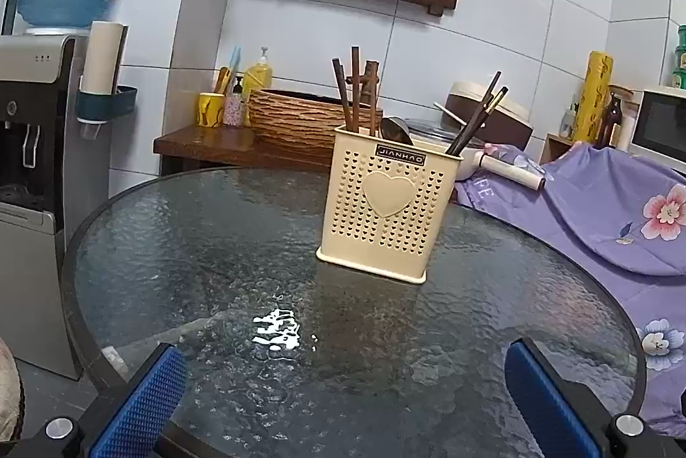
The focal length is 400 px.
The width across the cream plastic utensil holder works out to 13.1 cm.
Looking through the camera, the cream plastic utensil holder is about 43.5 cm away.
